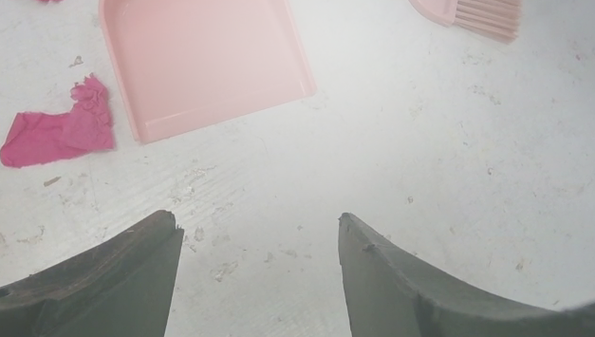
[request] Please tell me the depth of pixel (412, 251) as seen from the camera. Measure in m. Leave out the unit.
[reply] 0.333
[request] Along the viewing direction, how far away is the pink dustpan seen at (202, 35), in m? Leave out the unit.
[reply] 0.323
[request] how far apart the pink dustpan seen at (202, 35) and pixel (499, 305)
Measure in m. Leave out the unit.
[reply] 0.303
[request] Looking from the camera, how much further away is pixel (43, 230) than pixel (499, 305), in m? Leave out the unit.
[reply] 0.206
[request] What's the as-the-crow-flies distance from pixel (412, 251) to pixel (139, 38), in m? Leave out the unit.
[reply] 0.272
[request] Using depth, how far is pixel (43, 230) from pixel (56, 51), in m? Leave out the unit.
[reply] 0.134
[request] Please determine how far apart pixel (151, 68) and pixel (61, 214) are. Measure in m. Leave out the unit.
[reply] 0.126
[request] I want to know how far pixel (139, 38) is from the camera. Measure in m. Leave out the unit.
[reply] 0.311
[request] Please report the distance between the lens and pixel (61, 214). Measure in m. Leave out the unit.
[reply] 0.282
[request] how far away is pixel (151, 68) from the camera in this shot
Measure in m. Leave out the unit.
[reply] 0.310
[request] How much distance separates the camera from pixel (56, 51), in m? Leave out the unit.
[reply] 0.299
